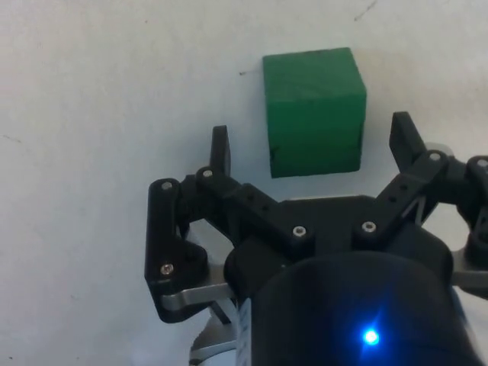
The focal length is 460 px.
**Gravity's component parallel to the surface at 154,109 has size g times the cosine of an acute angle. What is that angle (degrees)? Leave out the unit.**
90

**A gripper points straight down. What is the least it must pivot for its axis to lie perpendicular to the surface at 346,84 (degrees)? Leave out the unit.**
88

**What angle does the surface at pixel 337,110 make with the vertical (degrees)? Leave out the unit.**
87

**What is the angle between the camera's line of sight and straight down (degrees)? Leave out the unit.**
40

